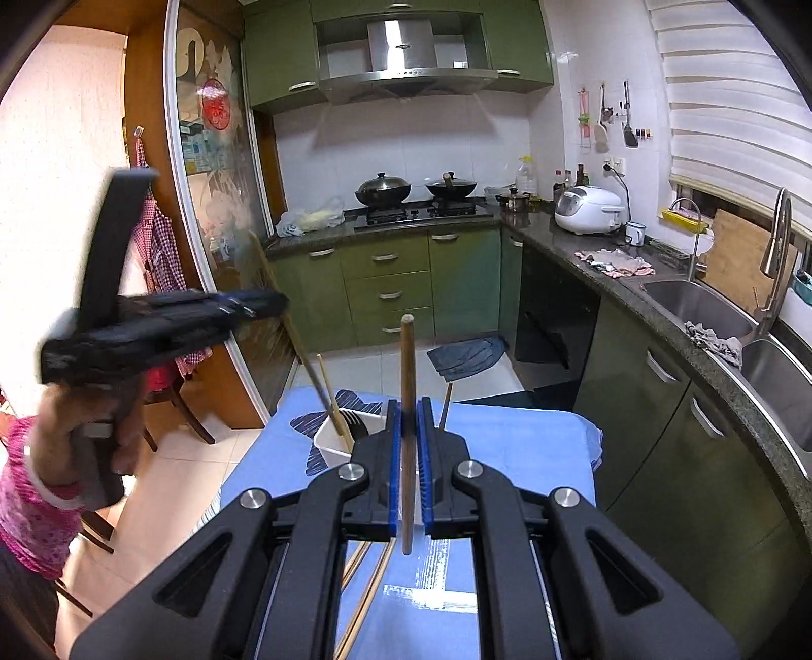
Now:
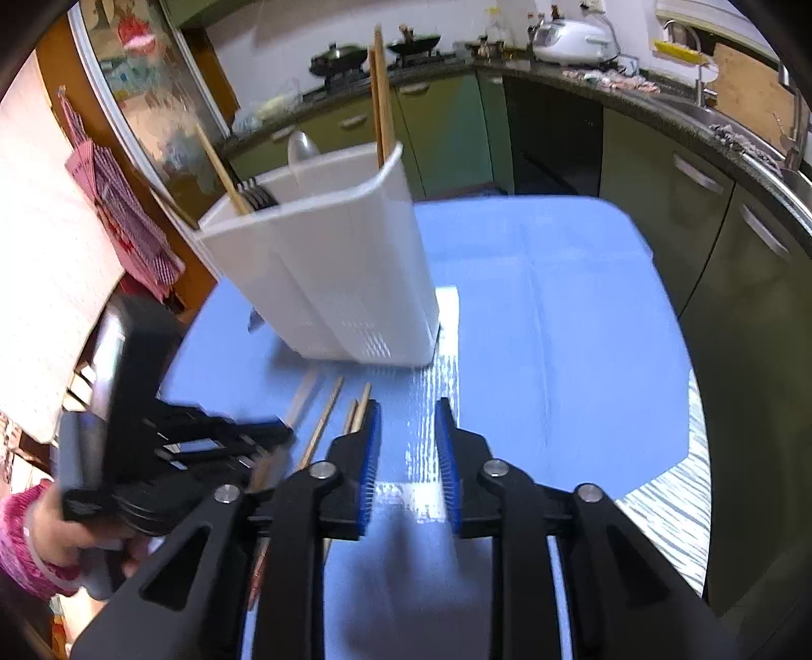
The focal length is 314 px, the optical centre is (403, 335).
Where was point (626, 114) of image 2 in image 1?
[617, 308]
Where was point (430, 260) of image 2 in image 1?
hidden
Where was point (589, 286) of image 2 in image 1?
[541, 486]
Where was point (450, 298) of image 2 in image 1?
hidden
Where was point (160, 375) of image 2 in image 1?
moved
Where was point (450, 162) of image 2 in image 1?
[463, 308]
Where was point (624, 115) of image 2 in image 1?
[617, 308]
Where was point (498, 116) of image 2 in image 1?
[512, 274]
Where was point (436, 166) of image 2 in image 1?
[450, 310]
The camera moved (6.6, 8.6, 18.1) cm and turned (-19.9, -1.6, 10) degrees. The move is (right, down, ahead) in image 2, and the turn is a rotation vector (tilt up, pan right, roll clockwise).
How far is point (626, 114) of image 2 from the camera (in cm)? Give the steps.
Match in image 1: (617, 308)
Lens distortion: too large to triangulate
Depth ≈ 42.7 cm
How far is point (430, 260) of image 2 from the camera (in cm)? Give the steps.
Match in image 1: hidden, so can't triangulate
Depth ≈ 32.7 cm
